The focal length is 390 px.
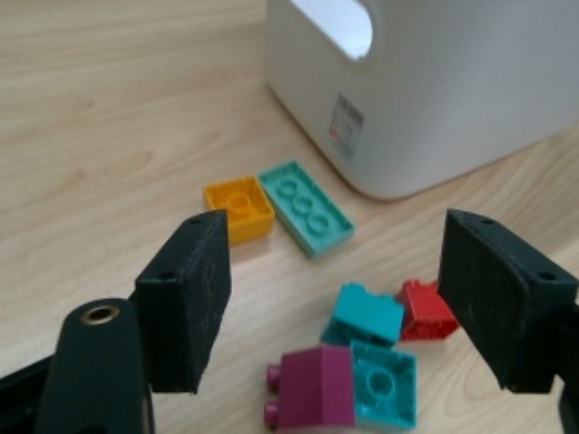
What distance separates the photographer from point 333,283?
0.225 m

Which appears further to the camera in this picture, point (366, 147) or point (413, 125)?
point (366, 147)

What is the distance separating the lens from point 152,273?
71mm

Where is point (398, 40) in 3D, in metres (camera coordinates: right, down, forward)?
(0.050, -0.080, 0.176)

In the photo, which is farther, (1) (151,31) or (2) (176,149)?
(1) (151,31)

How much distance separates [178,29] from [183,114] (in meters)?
0.116

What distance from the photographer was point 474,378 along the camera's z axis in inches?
8.01

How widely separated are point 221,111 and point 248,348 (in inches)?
7.10

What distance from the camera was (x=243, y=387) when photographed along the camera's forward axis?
0.185 metres

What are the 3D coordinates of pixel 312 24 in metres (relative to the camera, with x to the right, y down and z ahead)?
(0.013, -0.111, 0.226)

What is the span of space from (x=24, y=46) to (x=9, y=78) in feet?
0.137

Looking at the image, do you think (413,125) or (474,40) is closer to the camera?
(474,40)

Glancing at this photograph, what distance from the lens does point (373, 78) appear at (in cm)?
19.9

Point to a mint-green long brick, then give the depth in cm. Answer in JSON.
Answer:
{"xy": [306, 208], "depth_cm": 24.5}

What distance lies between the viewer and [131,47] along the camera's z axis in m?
0.328

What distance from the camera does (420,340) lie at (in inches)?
8.24

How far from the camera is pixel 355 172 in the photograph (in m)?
0.247

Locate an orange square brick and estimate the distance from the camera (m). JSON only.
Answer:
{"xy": [239, 208], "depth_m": 0.228}

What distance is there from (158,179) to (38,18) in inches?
8.22
